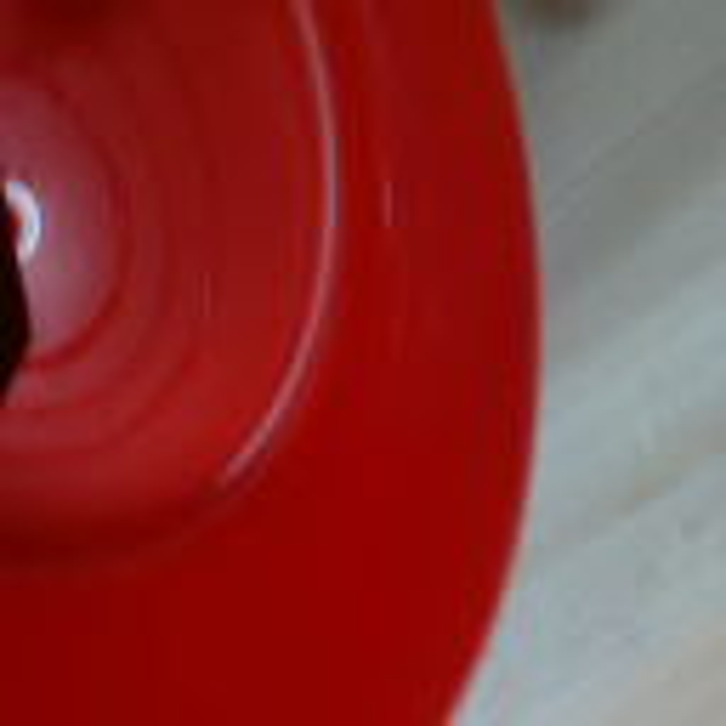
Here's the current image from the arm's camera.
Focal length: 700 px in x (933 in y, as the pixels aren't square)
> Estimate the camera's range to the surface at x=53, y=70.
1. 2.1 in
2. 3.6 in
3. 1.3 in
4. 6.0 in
2
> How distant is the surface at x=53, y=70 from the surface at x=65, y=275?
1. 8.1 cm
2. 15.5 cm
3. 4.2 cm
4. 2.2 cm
4
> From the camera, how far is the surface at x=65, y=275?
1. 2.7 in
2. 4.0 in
2
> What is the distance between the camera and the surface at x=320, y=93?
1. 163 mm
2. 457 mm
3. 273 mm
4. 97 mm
4
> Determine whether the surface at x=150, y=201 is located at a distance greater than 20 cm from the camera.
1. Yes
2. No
2
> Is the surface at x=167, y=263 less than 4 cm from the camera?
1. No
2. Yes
1
